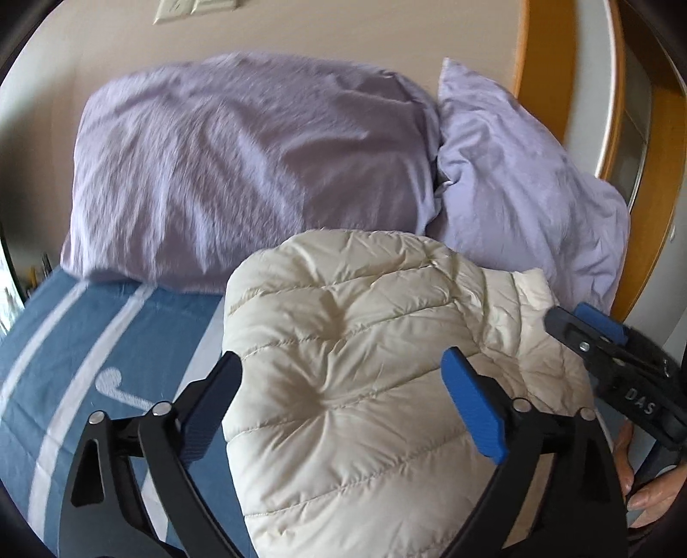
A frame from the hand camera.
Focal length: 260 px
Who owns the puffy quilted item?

The photo can't tell.

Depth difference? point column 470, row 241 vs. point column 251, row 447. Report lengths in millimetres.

Approximately 209 millimeters.

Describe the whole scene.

A cream quilted puffer garment sits on a bed with a blue and white striped cover, with lavender pillows behind it against a beige wall. The black and blue jaws of a gripper reach in from the bottom, and part of a hand shows at the right edge. Wood-trimmed furniture stands at the upper right.

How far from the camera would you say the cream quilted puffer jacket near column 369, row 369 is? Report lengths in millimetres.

Approximately 154 millimeters.

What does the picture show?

It shows a gripper's view of a cream quilted puffer garment on a striped bed in front of lavender pillows.

